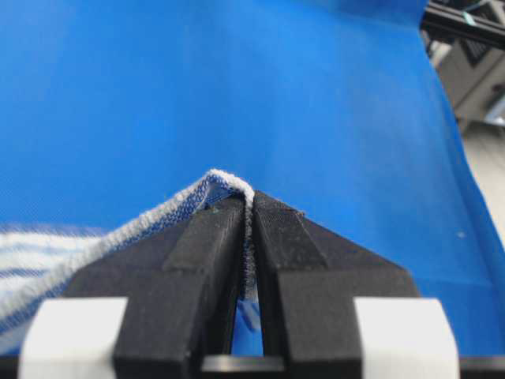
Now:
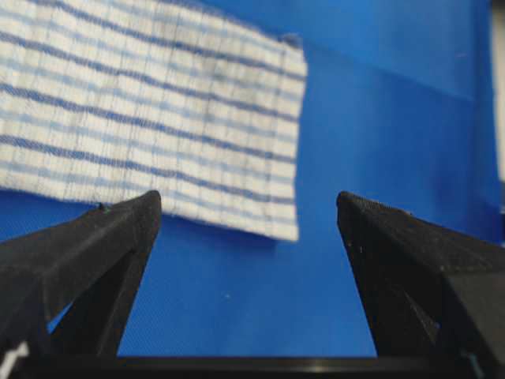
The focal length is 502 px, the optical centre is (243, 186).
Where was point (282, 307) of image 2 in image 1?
out of view
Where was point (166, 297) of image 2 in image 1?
out of view
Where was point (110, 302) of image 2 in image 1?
on the gripper
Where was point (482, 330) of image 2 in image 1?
on the gripper
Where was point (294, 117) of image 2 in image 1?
hidden
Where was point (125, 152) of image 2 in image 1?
out of view
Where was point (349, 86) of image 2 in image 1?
hidden
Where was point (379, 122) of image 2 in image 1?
hidden
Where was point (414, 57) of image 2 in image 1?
[413, 246]
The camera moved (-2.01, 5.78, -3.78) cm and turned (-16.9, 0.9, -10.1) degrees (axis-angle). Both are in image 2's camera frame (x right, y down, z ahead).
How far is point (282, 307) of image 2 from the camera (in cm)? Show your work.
In image 1: out of view, so can't triangulate
Depth by eye ≈ 28.9 cm
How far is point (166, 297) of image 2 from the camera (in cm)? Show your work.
In image 1: out of view, so can't triangulate
Depth by eye ≈ 26.4 cm
